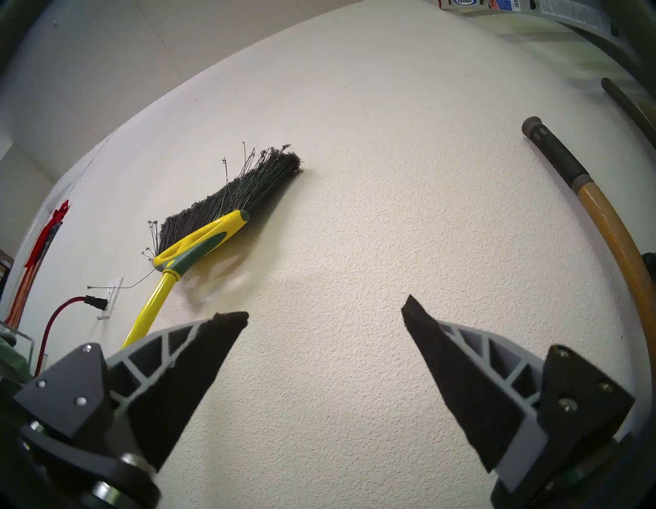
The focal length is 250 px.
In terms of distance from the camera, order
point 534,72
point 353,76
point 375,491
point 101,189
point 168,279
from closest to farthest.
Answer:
point 375,491
point 168,279
point 534,72
point 353,76
point 101,189

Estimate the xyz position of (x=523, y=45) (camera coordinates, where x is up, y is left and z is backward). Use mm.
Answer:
(626, -611, -572)

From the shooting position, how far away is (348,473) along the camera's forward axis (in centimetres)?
24.6

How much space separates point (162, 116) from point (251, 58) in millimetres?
682

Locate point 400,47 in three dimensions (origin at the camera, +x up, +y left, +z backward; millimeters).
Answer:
(716, -269, -784)

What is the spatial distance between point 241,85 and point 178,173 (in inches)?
25.16

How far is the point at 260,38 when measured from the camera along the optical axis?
1.67 metres

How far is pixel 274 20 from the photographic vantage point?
157.0cm

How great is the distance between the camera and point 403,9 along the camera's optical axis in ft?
3.53

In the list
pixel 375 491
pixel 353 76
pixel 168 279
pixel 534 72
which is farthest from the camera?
pixel 353 76

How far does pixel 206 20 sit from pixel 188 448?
7.891 feet

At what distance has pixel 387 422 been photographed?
0.27 m

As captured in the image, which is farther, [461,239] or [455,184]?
[455,184]

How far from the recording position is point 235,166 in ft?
2.28

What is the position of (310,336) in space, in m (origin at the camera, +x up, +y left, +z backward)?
(-0.124, 0.020, -0.353)

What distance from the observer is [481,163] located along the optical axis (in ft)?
1.33

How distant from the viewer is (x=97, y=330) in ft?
1.79

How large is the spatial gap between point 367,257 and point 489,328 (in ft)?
0.63

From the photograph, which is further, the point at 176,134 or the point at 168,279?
the point at 176,134

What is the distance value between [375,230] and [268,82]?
96.9 cm

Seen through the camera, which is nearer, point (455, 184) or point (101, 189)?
point (455, 184)

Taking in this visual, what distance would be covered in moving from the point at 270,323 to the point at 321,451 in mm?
189

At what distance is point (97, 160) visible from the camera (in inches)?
67.38
